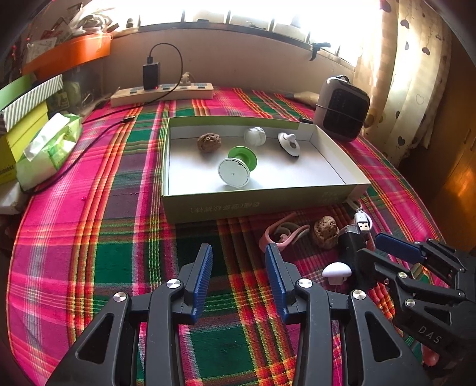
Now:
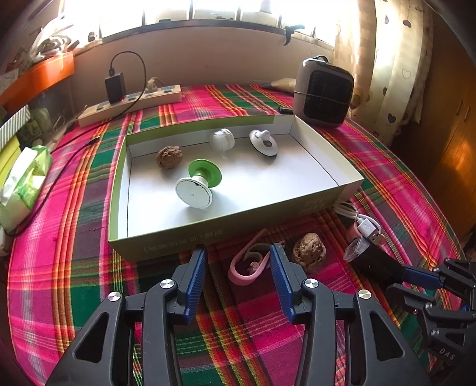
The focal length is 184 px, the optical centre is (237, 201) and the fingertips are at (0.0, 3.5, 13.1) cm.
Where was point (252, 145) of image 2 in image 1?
[279, 144]
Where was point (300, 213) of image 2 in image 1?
[318, 202]
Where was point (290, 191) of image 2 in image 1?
[311, 183]
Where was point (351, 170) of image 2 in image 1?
[360, 176]
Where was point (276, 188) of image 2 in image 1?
[298, 182]
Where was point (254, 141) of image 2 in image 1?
[282, 142]
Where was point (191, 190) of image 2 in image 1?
[233, 169]
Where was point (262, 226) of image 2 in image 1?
[289, 209]
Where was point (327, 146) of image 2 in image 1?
[342, 154]
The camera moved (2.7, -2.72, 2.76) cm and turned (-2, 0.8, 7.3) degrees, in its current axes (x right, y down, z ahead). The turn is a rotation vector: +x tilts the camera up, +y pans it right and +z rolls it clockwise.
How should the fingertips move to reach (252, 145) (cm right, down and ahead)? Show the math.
Match in image 1: (279, 144)
Lens distortion: too large to triangulate
Estimated depth ≈ 23.8 cm
Right of the camera ≈ 1.9 cm
Down from the camera ≈ -7.7 cm
From the fingertips = (right, down, depth) - fingertips = (1.9, -7.7, 23.8) - (0.0, 3.5, 13.1) = (1.9, -11.2, 10.7) cm
If I closed now, would that point be between the fingertips? no
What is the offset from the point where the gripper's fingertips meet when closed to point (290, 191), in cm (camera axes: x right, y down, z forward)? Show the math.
Match in image 1: (311, 183)
Lens distortion: too large to triangulate
Estimated depth ≈ 18.9 cm
Right of the camera ≈ 5.6 cm
Down from the camera ≈ -1.1 cm
From the fingertips = (right, down, depth) - fingertips = (5.6, -1.1, 18.9) - (0.0, 3.5, 13.1) = (5.6, -4.6, 5.8) cm
If I closed now, would that point be between the fingertips? no
